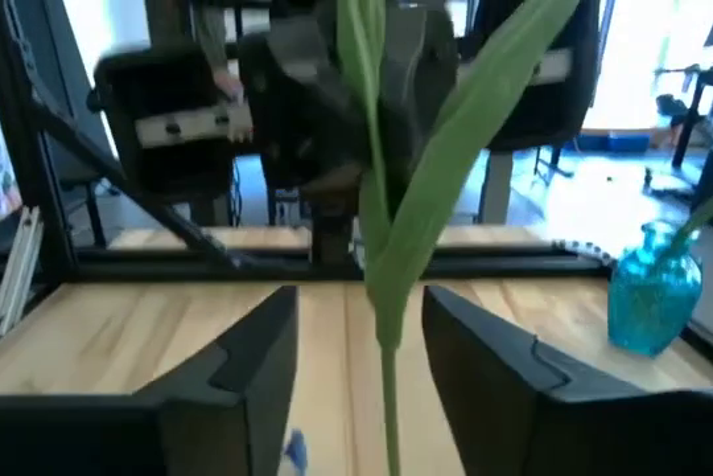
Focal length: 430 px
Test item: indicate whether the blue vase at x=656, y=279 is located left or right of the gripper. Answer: right
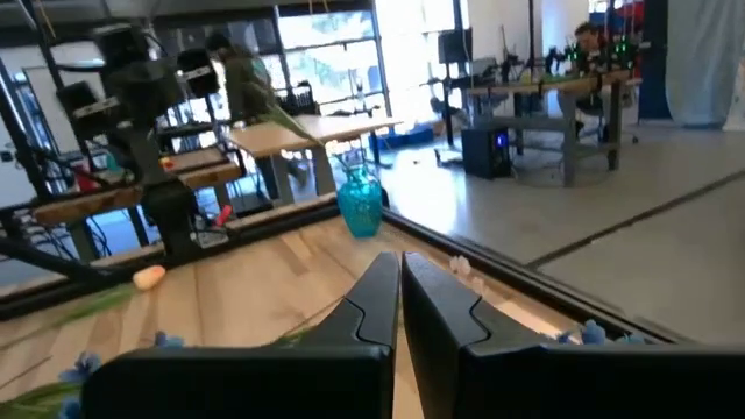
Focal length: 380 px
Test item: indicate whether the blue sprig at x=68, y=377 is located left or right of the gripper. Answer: left
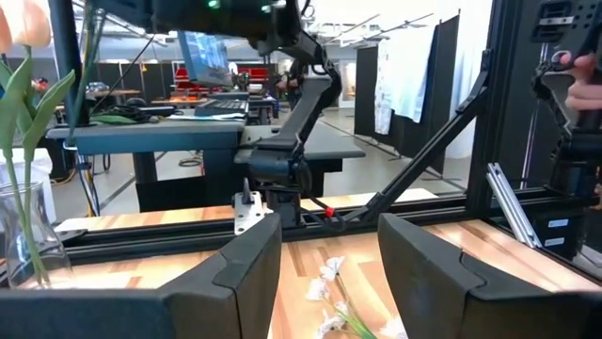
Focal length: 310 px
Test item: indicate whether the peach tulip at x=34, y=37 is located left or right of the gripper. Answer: left
